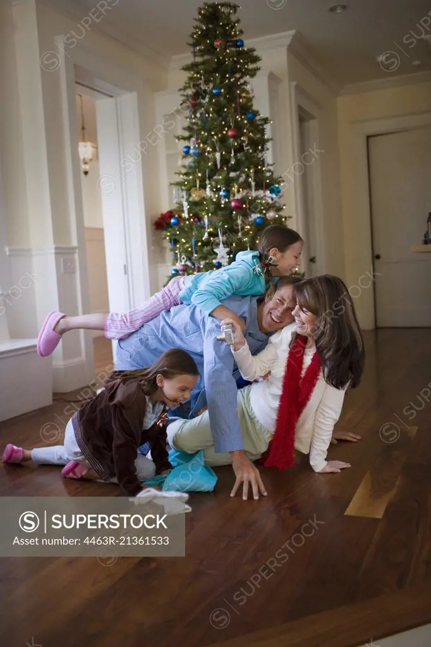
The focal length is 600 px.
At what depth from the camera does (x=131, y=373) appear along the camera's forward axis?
226 centimetres

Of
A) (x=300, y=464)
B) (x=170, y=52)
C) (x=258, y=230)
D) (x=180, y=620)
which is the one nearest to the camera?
(x=180, y=620)

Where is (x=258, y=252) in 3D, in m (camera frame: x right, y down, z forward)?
(0.19, -0.31, 2.64)

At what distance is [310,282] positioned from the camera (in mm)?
2211

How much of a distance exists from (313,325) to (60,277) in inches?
94.6

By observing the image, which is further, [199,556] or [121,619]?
[199,556]

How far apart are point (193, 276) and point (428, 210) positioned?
4.90 meters

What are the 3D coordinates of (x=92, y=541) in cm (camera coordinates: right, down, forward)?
(-37, 66, 183)

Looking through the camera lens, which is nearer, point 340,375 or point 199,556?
point 199,556

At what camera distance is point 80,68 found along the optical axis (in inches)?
173

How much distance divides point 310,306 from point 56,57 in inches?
118

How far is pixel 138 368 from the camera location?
8.73 ft

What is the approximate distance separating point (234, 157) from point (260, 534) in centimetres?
293

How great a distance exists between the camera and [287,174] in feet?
18.3

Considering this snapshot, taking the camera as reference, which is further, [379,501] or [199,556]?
[379,501]

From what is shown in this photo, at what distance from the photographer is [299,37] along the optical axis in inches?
209

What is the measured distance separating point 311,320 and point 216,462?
28.4 inches

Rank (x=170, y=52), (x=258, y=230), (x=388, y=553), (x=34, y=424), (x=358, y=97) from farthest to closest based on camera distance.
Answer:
(x=358, y=97) → (x=170, y=52) → (x=258, y=230) → (x=34, y=424) → (x=388, y=553)

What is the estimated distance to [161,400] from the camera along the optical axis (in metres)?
2.17

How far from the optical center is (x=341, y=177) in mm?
7277

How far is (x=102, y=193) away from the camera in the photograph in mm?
5289

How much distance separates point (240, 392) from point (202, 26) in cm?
279

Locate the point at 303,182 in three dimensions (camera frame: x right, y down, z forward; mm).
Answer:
(965, -1546, 6602)
